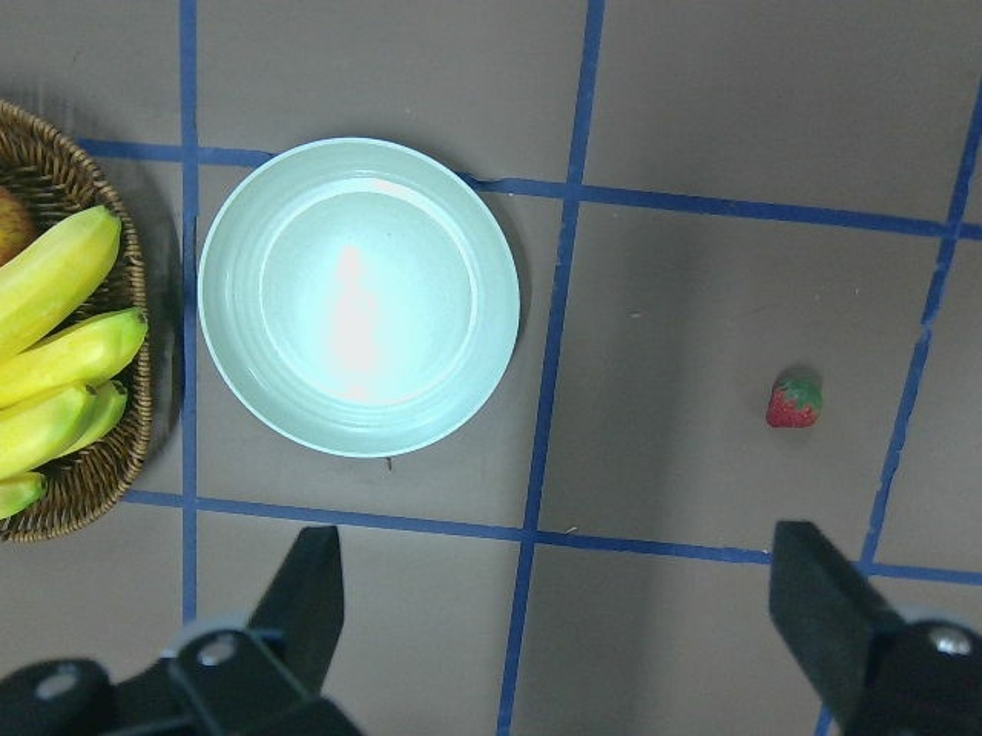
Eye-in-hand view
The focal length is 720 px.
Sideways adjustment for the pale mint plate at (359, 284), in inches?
4.3 inches to the left.
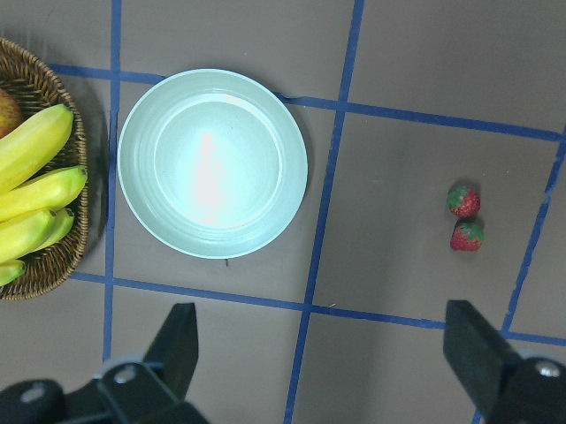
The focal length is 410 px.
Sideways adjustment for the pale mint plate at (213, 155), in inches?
3.9 inches to the left.
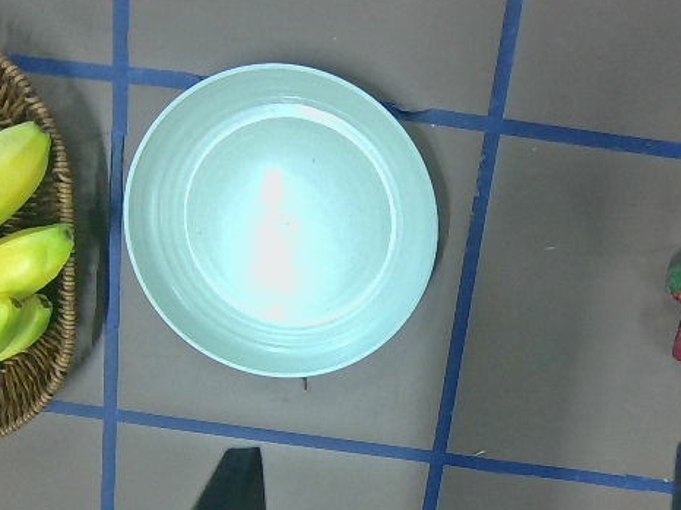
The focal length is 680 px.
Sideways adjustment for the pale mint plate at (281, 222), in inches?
4.2 inches to the left.
